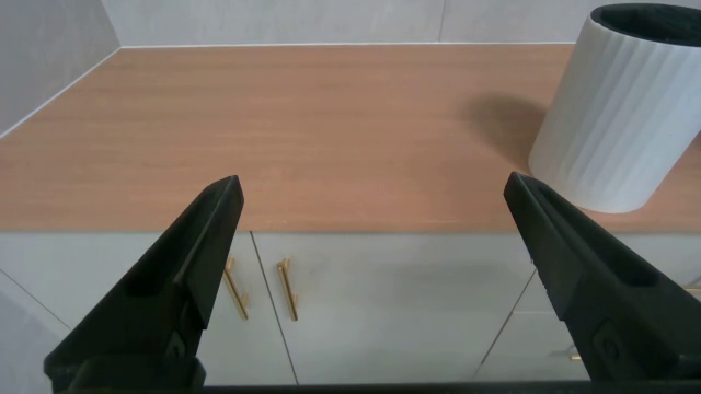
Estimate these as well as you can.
Could you estimate how far the spot at pixel column 157, row 188 is from the camera in inches? Round it. Answer: 19 inches.
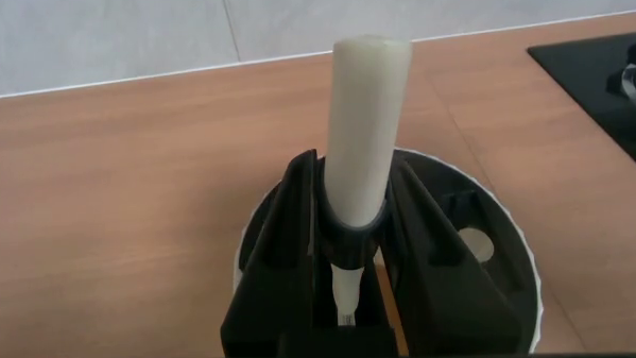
Could you estimate how far the spot at pixel column 492, row 39 is from the camera in inches? Round it. Answer: 25 inches.
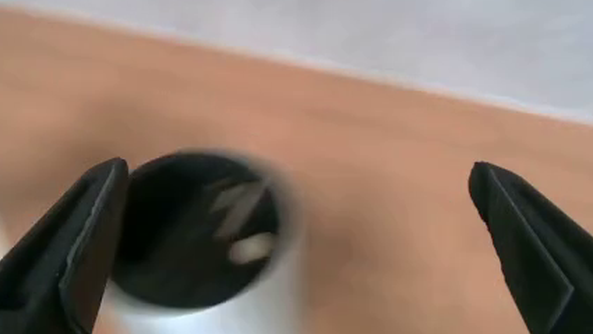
Could you estimate how far the spot at pixel column 504, row 112 is from the camera in inches? Round it. Answer: 29 inches.
